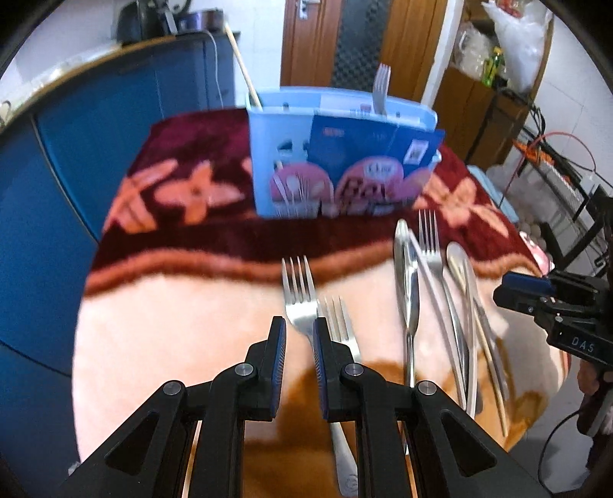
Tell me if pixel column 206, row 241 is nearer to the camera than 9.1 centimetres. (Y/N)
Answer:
N.
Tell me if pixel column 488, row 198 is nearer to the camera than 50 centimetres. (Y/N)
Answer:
Y.
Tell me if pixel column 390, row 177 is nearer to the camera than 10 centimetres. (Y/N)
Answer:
N.
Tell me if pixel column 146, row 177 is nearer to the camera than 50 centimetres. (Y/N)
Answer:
Y.
